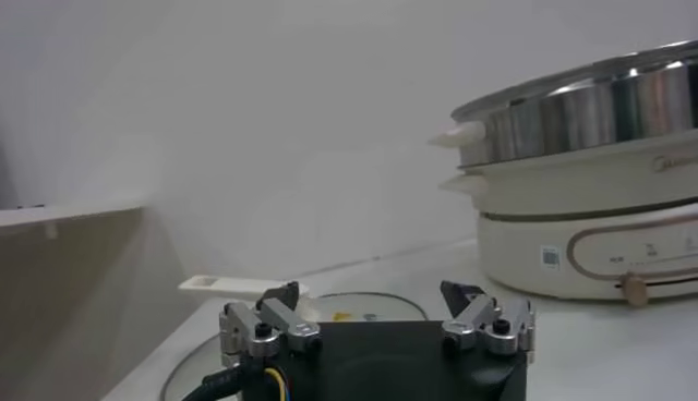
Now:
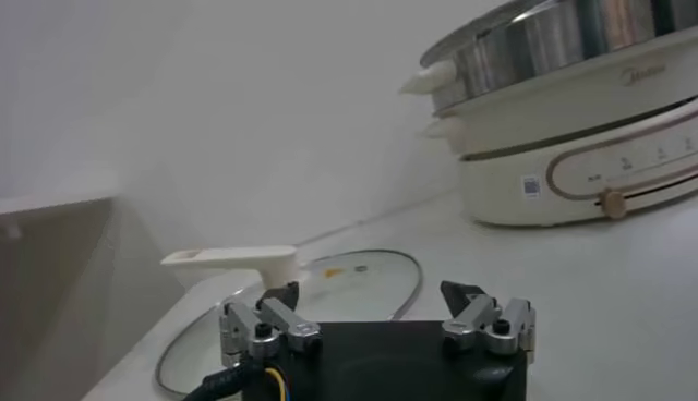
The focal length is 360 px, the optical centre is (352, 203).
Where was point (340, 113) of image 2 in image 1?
[368, 150]
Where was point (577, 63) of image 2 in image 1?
[609, 144]
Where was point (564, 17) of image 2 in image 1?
[598, 99]
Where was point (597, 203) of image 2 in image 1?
[617, 285]
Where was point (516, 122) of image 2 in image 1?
[541, 192]
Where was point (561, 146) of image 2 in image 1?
[585, 222]
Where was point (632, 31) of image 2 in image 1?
[668, 120]
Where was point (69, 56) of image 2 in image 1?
[123, 72]
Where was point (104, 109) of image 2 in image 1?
[146, 123]
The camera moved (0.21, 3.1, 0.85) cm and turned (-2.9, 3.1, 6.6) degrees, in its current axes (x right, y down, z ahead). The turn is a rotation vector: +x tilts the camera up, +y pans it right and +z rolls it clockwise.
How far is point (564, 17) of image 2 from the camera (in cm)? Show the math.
Same point in image 1: (598, 99)
Lens distortion: small
Corrected for the turn = (598, 99) rotated by (2.9, -3.1, -6.6) degrees = (560, 57)
Shift in y = 57 − 17 = 40 px
Pixels from centre = 57 − 203 = -146 px
Depth = (focal length × move down − pixels from centre × move ahead) / shift = (360 × 3.1 − (-146) × 0.85) / 40 = (1116 − (-124.1)) / 40 = 1240.1 / 40 = 31.0 cm
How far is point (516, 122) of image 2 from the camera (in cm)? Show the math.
Same point in image 1: (541, 192)
Lens distortion: small
Corrected for the turn = (541, 192) rotated by (2.9, -3.1, -6.6) degrees = (514, 154)
Shift in y = 154 − 122 = 32 px
Pixels from centre = 154 − 203 = -49 px
Depth = (focal length × move down − pixels from centre × move ahead) / shift = (360 × 3.1 − (-49) × 0.85) / 32 = (1116 − (-41.65)) / 32 = 1157.65 / 32 = 36.2 cm
